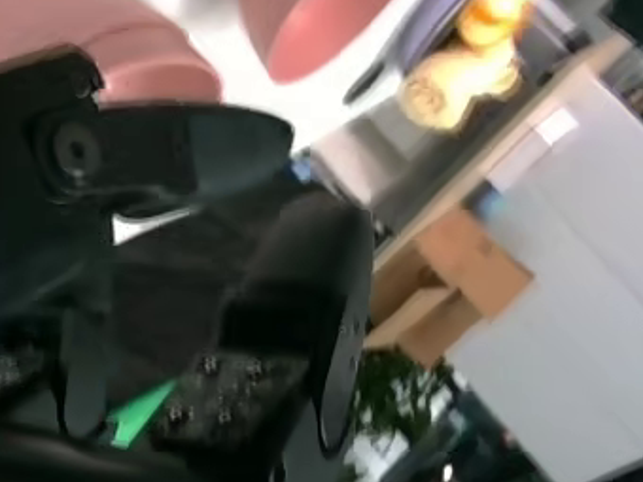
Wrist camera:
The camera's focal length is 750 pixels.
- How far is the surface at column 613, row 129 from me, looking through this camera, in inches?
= 68
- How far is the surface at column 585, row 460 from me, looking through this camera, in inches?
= 84
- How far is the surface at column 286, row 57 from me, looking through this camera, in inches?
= 18
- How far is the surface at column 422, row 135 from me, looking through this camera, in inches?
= 68
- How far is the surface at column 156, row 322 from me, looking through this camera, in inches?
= 35
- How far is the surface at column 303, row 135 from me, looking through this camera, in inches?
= 30
